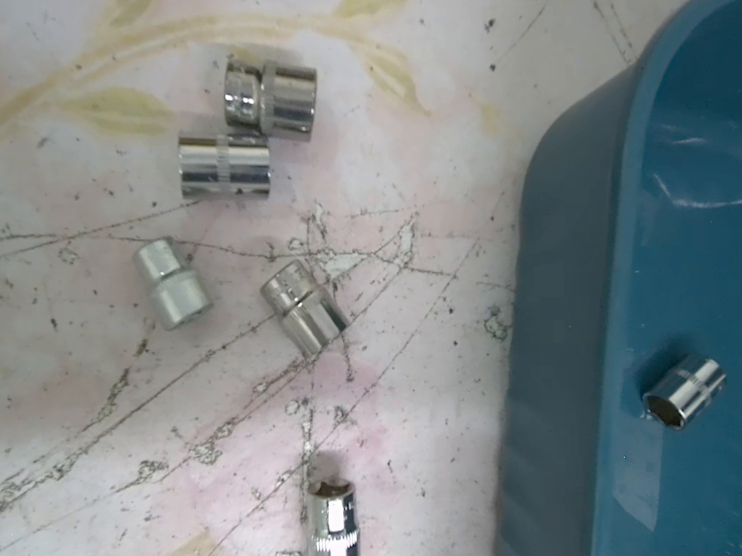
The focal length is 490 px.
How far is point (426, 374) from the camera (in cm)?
17.8
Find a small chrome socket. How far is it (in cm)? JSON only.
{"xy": [181, 299], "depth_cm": 14.0}
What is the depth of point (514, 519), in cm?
16.7
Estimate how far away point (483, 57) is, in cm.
17.7
